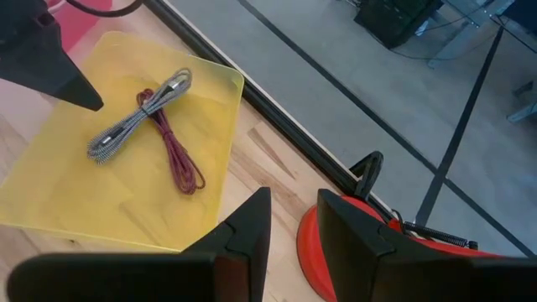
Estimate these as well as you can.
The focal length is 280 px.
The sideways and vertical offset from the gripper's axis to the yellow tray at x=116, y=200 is 18.7 centimeters left and 10.6 centimeters down.
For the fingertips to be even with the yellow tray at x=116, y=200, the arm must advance 17.9 centimeters.
